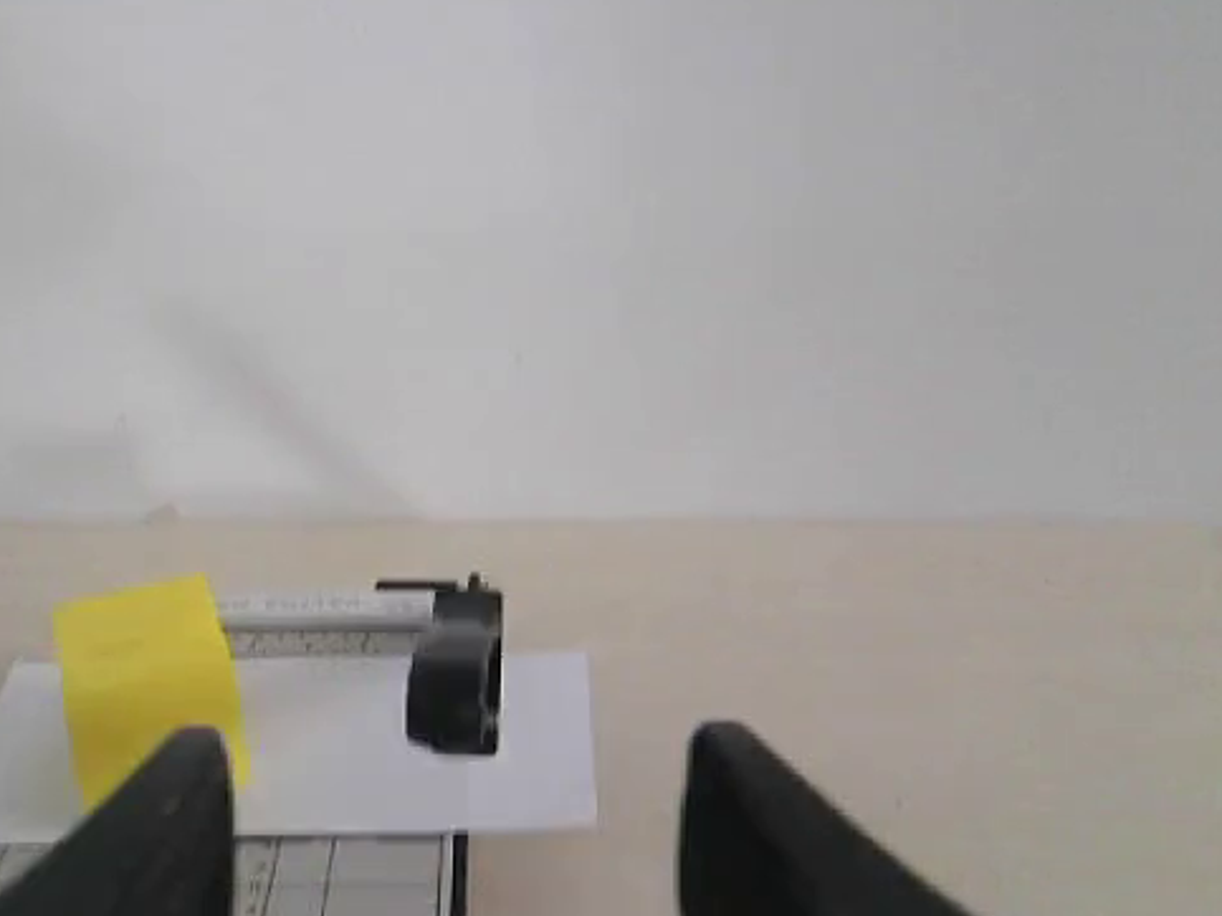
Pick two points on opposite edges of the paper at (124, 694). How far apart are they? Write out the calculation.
Real span ≈ 6.0 cm
Endpoints: (63, 703), (233, 679)
Span in pixels = sqrt((233 - 63)^2 + (703 - 679)^2) = 172 px
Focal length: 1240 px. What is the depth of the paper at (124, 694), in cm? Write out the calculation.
Depth = focal length * real span / span in pixels = 1240 * 6.0 / 172 = 43.3 cm
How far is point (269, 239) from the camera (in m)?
0.649
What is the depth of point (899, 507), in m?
0.708
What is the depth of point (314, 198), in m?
0.636
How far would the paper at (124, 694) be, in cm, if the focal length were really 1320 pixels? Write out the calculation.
Depth = focal length * real span / span in pixels = 1320 * 6.0 / 172 = 46.0 cm
